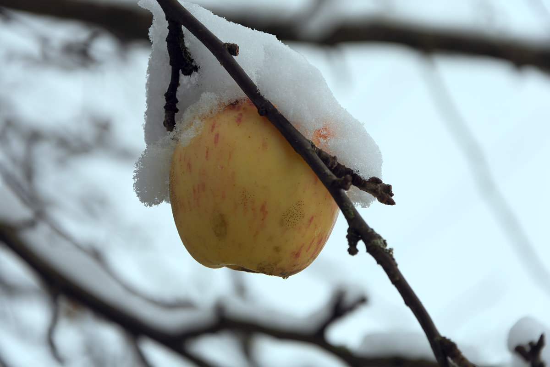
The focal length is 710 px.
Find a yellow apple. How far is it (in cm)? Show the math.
Location: (248, 197)
Opposite edges: (197, 134), (306, 266)
Span in the image = √((306 - 197)² + (266 - 134)²) = 171 px
True span ≈ 7.3 cm
Depth = focal length × true span / span in the image = 710 × 7.3 / 171 = 30.3 cm
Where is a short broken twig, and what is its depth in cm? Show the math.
Location: (357, 179)
Opposite edges: (311, 146), (395, 201)
Span in the image = √((395 - 311)² + (201 - 146)²) = 100 px
True span ≈ 4.0 cm
Depth = focal length × true span / span in the image = 710 × 4.0 / 100 = 28.4 cm
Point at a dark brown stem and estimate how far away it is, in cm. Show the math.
Location: (177, 68)
Opposite edges: (171, 130), (179, 24)
Span in the image = √((179 - 171)² + (130 - 24)²) = 106 px
True span ≈ 4.6 cm
Depth = focal length × true span / span in the image = 710 × 4.6 / 106 = 30.8 cm
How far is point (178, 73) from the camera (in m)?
0.306
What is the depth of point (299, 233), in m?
0.306
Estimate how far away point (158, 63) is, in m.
0.319
